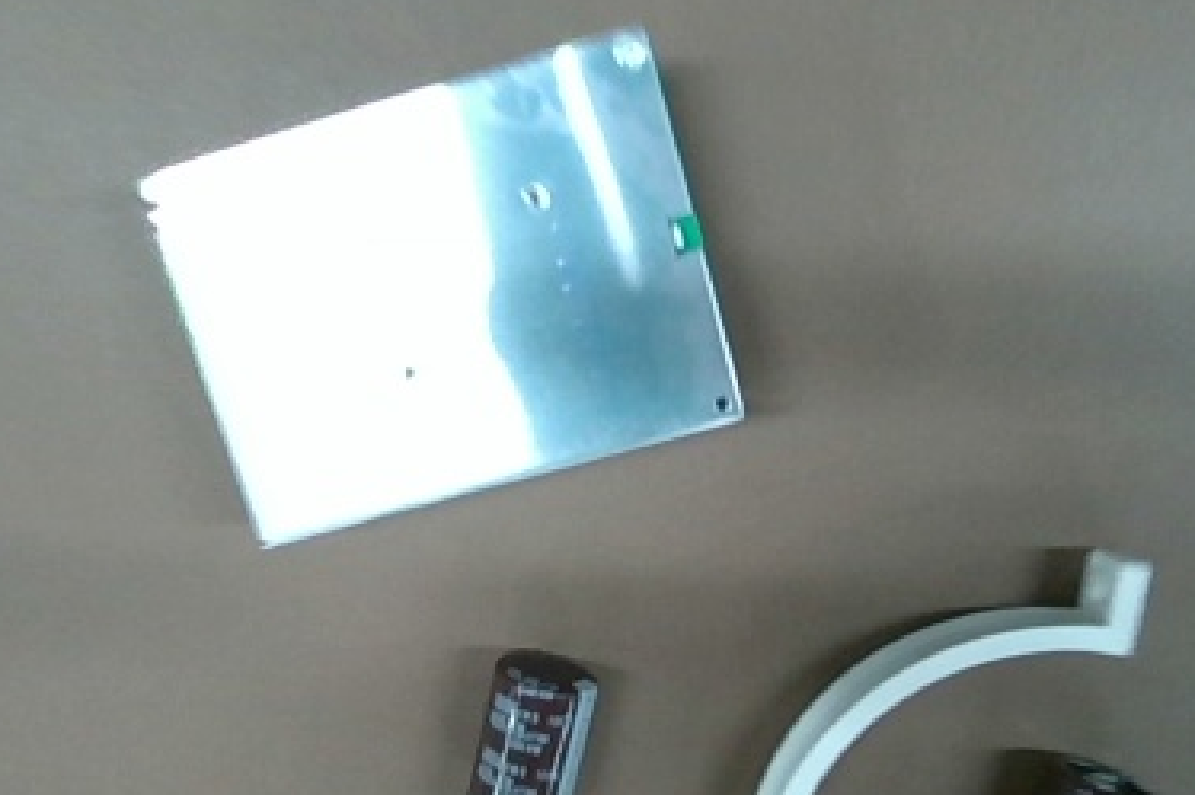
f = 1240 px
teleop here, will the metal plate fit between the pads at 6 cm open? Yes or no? no
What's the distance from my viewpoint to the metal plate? Depth: 31.0 cm.
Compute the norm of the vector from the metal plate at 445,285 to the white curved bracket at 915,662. Roughly 16.2 cm in a straight line.
